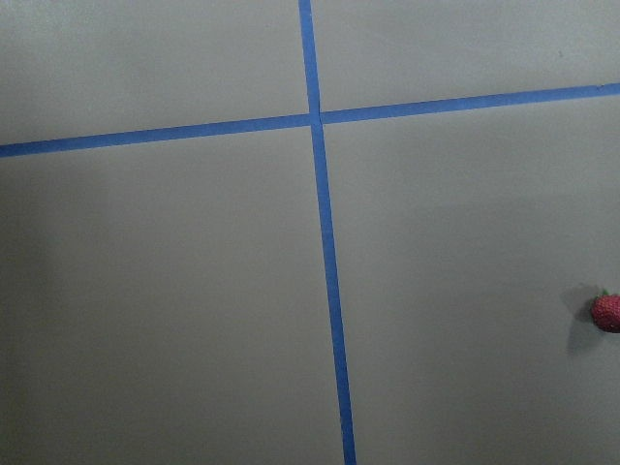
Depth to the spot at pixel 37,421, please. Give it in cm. 37.5cm
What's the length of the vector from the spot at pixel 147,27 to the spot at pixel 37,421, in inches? 13.3in
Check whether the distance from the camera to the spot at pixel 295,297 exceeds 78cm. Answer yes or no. no
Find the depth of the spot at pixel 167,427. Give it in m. 0.375m
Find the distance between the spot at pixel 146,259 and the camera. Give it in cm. 37.0cm
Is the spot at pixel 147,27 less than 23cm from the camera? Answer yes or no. no
